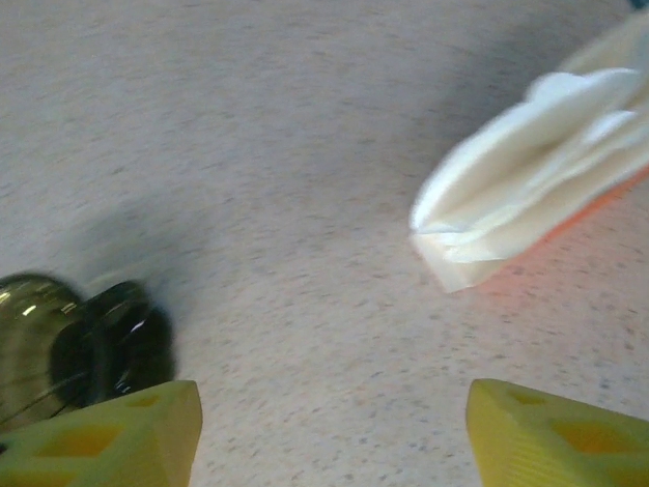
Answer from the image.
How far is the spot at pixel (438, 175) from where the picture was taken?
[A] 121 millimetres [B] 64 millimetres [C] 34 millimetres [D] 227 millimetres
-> [D] 227 millimetres
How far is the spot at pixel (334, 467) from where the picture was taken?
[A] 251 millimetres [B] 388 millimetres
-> [A] 251 millimetres
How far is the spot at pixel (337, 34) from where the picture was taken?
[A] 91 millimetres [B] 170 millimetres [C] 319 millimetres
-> [C] 319 millimetres
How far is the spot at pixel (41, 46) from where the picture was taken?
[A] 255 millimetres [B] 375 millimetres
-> [B] 375 millimetres
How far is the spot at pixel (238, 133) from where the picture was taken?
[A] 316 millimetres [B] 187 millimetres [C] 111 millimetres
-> [A] 316 millimetres
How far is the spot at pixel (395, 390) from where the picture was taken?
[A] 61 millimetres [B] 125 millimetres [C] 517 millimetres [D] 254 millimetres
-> [D] 254 millimetres
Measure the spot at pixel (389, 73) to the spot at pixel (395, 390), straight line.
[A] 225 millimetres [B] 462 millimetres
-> [A] 225 millimetres
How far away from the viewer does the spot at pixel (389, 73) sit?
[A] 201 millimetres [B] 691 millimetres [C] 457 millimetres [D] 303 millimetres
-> [D] 303 millimetres
